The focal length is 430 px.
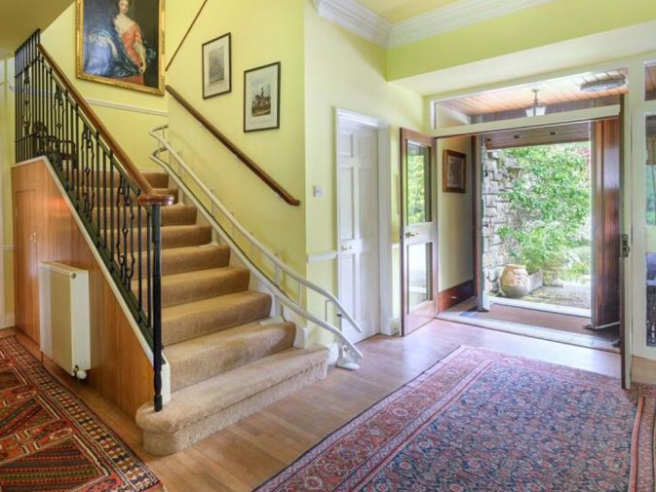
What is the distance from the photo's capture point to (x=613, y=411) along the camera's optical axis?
2.88 m

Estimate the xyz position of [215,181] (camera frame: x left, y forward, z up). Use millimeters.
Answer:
(1066, 3907, 610)

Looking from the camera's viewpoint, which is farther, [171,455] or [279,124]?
[279,124]

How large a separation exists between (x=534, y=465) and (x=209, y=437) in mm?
1670

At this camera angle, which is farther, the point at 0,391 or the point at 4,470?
the point at 0,391

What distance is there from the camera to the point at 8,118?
3929 millimetres

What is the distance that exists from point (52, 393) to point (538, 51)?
446 centimetres

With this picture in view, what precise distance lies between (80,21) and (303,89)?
3084 millimetres

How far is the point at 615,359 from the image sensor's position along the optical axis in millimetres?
3828

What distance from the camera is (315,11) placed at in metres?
3.34

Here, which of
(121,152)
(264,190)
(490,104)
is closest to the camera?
(121,152)

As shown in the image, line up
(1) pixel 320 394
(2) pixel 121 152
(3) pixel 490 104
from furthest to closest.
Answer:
(3) pixel 490 104 > (1) pixel 320 394 > (2) pixel 121 152

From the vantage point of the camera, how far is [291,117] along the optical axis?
10.9 feet

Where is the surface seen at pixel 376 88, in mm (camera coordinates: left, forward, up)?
(-449, 4114, 1512)

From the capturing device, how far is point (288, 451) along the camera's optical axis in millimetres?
2245

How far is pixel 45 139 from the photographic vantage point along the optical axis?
3389 mm

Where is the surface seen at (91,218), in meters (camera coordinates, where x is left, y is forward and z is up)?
(1.61, 2.71, 0.19)

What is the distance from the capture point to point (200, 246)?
376 cm

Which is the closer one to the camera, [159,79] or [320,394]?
[320,394]

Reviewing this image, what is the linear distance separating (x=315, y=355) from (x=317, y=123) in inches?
70.5

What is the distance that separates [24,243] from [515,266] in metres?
6.15

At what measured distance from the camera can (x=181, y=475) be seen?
1994 mm

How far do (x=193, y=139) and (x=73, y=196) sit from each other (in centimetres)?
148
